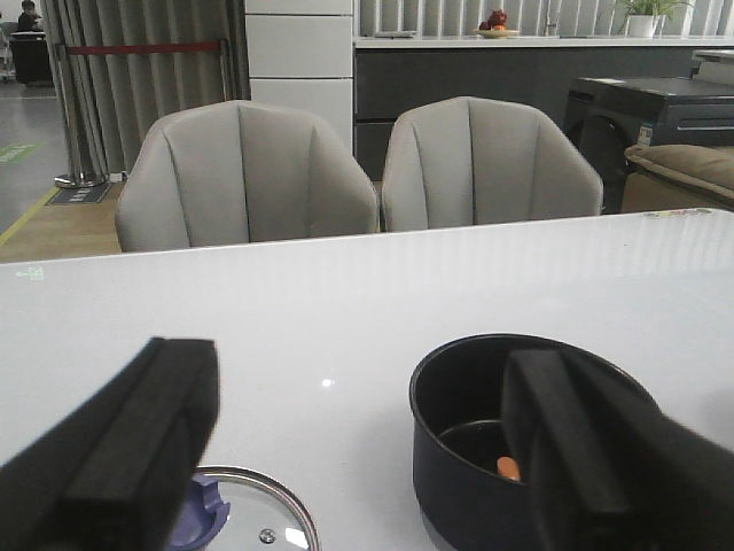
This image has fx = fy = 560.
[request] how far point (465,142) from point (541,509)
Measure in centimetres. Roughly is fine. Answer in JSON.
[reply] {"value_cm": 120}
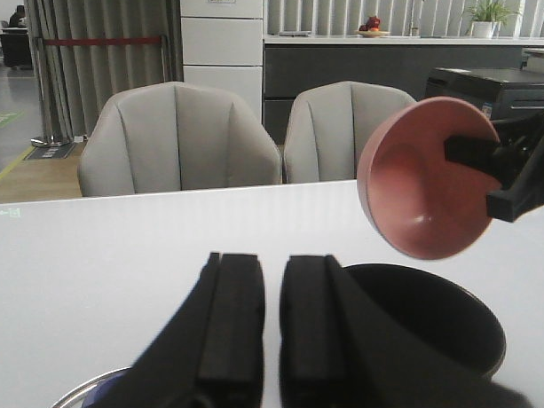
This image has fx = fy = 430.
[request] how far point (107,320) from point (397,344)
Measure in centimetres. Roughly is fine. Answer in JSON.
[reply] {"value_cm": 50}
